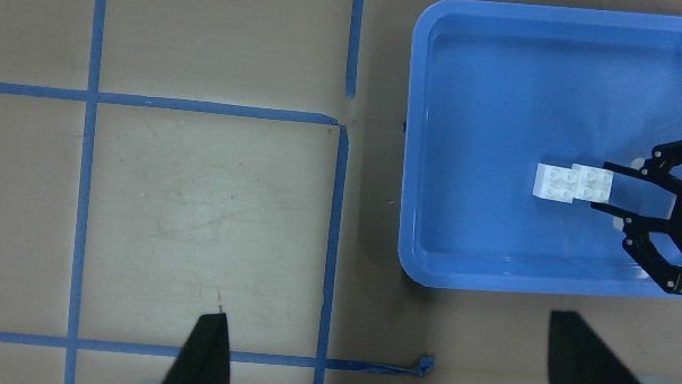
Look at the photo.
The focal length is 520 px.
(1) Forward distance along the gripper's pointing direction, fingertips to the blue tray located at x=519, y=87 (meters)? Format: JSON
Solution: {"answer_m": 0.357}
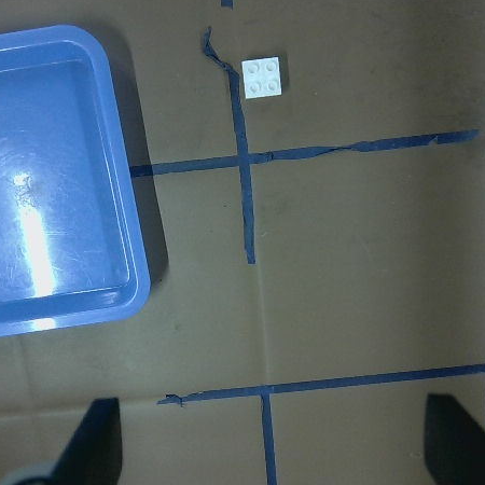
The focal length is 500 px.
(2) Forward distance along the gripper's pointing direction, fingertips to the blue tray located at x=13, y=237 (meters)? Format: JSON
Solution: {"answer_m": 0.325}
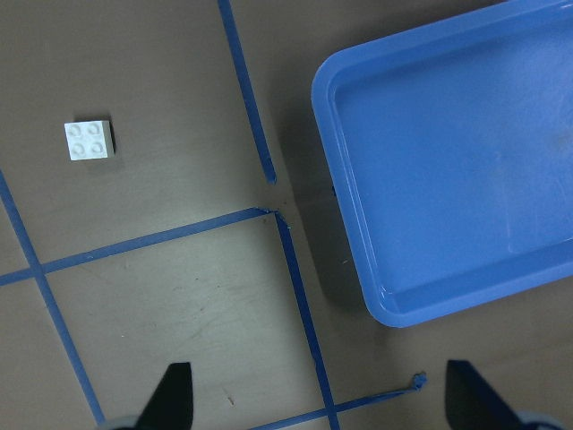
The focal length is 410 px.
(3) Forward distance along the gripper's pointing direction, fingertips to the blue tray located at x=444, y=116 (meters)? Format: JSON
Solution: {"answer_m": 0.250}
